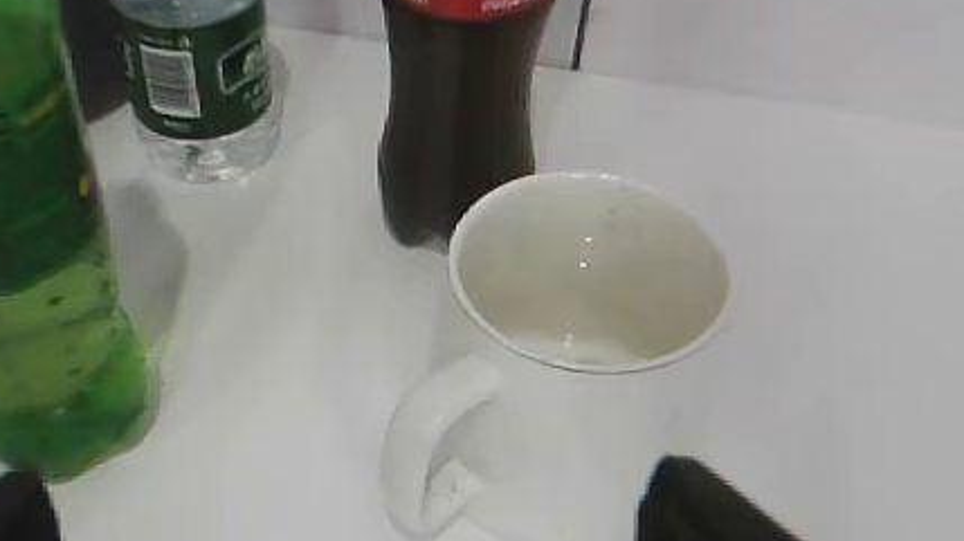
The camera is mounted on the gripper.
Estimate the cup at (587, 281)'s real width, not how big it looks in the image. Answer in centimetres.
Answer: 6.4 cm
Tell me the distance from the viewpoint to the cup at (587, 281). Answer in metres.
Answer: 0.333 m
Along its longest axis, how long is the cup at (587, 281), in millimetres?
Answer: 107 mm
